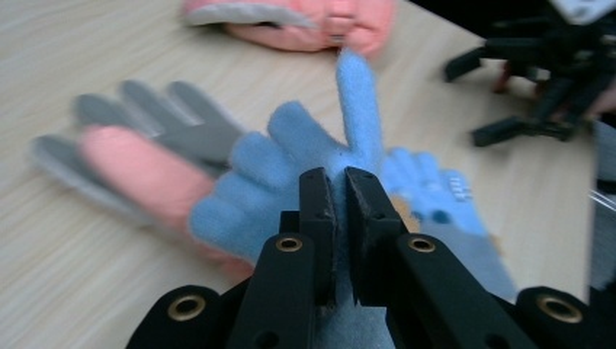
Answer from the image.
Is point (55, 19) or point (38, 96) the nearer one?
Point (38, 96).
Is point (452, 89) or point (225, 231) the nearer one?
Point (225, 231).
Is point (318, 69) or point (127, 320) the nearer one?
Point (127, 320).
